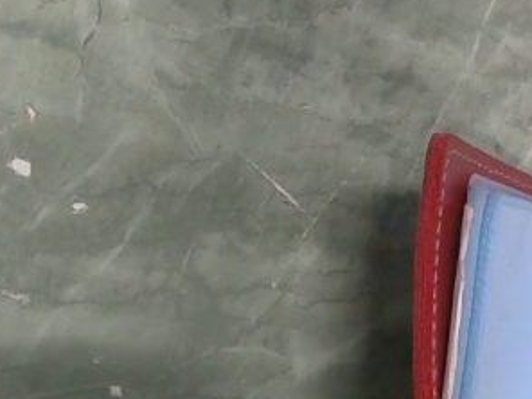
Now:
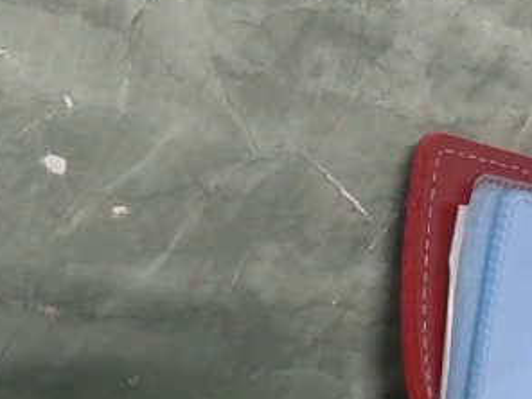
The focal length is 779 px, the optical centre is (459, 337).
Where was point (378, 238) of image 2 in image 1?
[309, 226]
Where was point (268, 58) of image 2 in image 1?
[204, 71]
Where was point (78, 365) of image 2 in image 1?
[47, 346]
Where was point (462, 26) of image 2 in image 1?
[373, 39]
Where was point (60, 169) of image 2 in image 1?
[26, 172]
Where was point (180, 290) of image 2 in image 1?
[136, 276]
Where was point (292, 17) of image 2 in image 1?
[223, 35]
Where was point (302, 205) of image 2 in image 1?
[241, 199]
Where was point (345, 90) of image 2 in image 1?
[274, 97]
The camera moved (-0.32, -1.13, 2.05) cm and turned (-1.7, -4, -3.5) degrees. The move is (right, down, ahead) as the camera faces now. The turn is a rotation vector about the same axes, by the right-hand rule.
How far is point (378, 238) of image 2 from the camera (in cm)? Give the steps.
Match in image 1: (309, 226)
Lens distortion: small
Without the rotation = (309, 226) rotated by (1.7, 4, 3.5) degrees = (372, 196)
Parallax in y = 196 − 238 = -42 px
Pixels from centre = 196 − 337 = -141 px
Depth = (focal length × move down − pixels from centre × move ahead) / parallax = (779 × (-1.13) − (-141) × 2.05) / (-42) = (-880.27 − (-289.05)) / (-42) = -591.22 / (-42) = 14.1 cm
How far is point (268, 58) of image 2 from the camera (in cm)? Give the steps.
Match in image 1: (204, 71)
Lens distortion: small
Without the rotation = (204, 71) rotated by (1.7, 4, 3.5) degrees = (278, 37)
Parallax in y = 37 − 58 = -21 px
Pixels from centre = 37 − 337 = -300 px
Depth = (focal length × move down − pixels from centre × move ahead) / parallax = (779 × (-1.13) − (-300) × 2.05) / (-21) = (-880.27 − (-615)) / (-21) = -265.27 / (-21) = 12.6 cm
